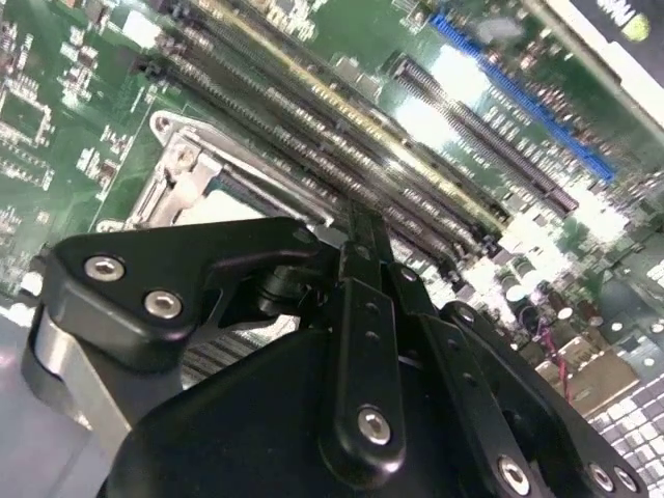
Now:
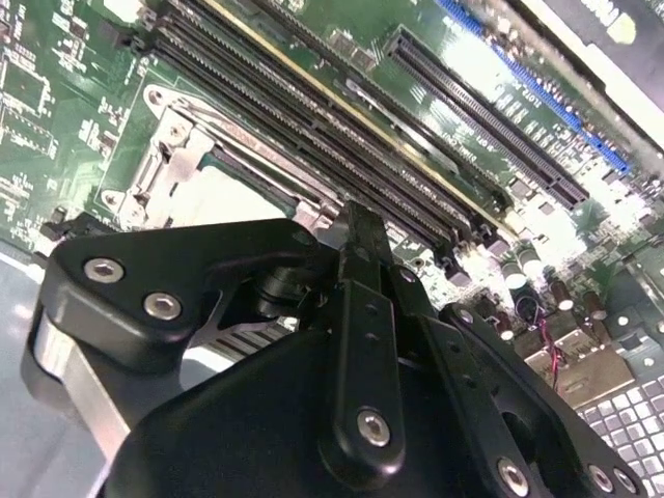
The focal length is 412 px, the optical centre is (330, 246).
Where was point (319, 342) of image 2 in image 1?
on the gripper
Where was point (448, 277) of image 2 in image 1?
[454, 291]
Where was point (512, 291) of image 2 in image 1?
[511, 304]
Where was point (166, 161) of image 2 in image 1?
[170, 188]
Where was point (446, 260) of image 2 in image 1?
[451, 275]
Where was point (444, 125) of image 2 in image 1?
[444, 144]
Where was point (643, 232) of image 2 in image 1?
[627, 240]
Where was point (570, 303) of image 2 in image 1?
[569, 311]
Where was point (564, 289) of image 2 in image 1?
[561, 299]
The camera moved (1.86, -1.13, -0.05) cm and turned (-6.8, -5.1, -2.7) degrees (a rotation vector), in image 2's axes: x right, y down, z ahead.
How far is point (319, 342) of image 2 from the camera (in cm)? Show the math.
Match in image 1: it moves with the camera, so can't triangulate
Estimated depth ≈ 8.4 cm
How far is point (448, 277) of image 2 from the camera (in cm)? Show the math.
Match in image 1: (454, 291)
Lens distortion: small
With the camera's turn undone = (454, 291) rotated by (6.8, 5.1, 2.7) degrees = (493, 249)
Parallax in x = 493 - 448 = 45 px
Pixels from centre = 493 - 330 = 163 px
Depth = (focal length × move right - pixels from centre × move ahead) / parallax = (412 × 1.86 - 163 × (-0.05)) / 45 = (766.32 - (-8.15)) / 45 = 774.47 / 45 = 17.2 cm
